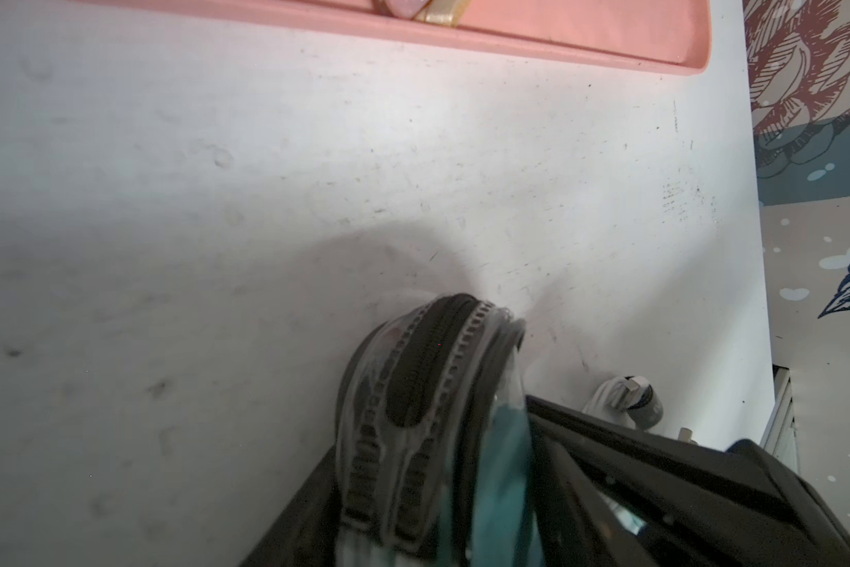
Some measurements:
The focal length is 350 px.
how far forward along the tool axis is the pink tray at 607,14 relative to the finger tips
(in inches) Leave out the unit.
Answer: 6.2
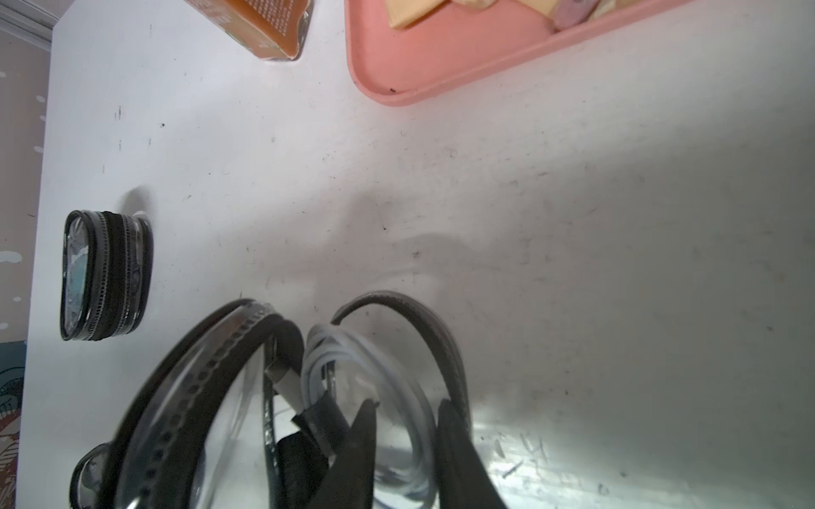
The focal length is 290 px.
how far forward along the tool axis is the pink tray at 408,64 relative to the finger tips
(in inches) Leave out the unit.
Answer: 4.5
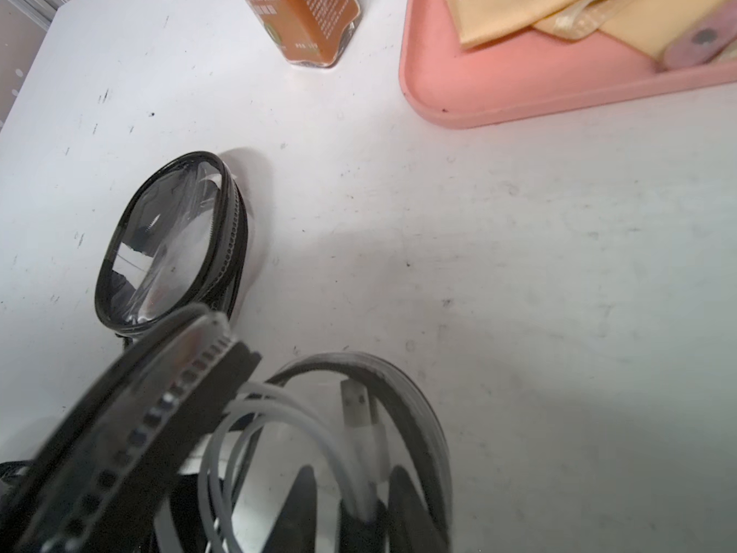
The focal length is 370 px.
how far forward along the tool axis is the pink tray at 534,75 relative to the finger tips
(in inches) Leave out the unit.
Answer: 4.5
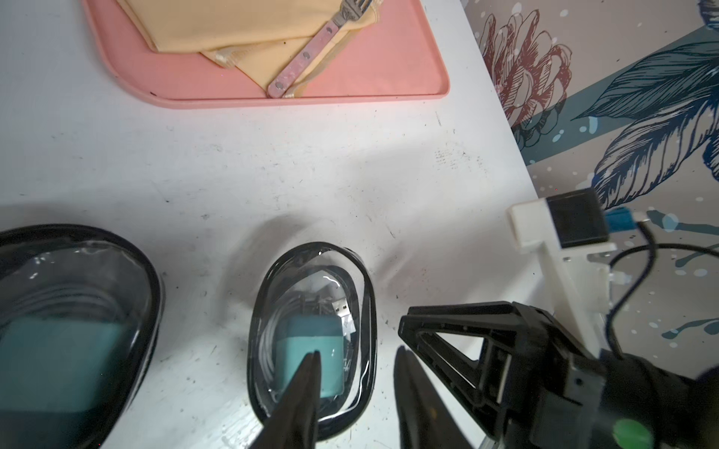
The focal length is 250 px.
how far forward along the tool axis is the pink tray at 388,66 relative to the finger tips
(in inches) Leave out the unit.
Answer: 11.9
